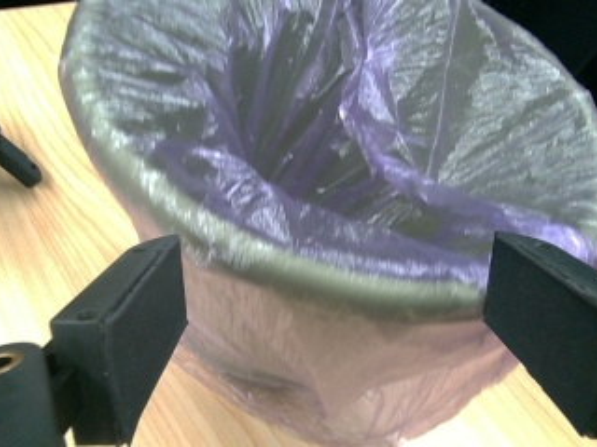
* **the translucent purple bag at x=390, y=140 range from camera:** 0.193 m
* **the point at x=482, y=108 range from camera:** 0.188 m
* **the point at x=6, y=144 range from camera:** 0.298 m
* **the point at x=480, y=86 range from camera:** 0.190 m
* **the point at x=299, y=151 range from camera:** 0.237 m
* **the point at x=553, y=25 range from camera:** 1.500 m
